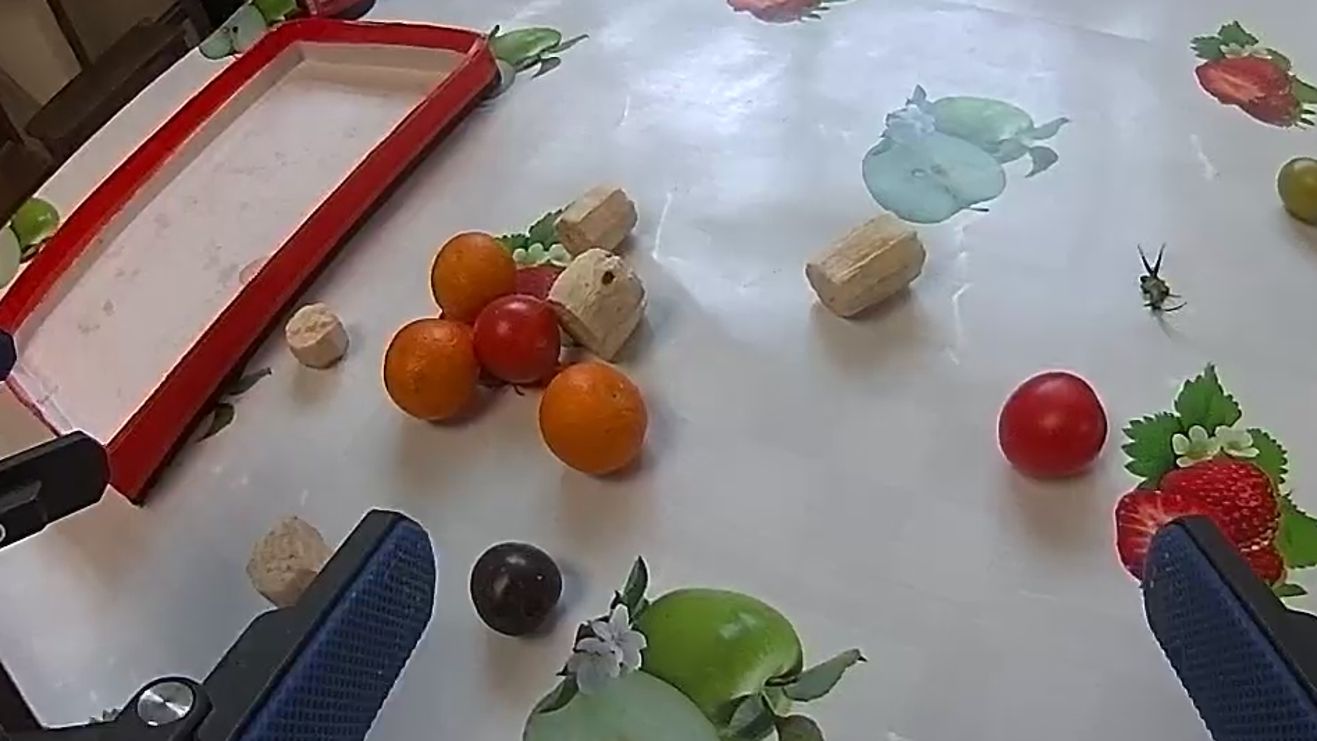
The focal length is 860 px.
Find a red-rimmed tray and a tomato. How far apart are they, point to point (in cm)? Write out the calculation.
Red-rimmed tray: at (171, 271), depth ≈ 37.2 cm
Tomato: at (1052, 428), depth ≈ 24.3 cm
Gap in the image plane ≈ 40.9 cm
Depth gap = 37.2 - 24.3 = 12.9 cm
Straight-line distance = √(gap in the image plane² + depth gap²) = √(40.9² + 12.9²) = 42.9 cm
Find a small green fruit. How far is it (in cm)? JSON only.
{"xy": [1306, 184], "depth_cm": 30.6}
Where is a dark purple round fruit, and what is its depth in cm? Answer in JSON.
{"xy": [511, 585], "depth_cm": 22.7}
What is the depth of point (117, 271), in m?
0.380
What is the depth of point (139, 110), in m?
0.479
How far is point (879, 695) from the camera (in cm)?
21.4
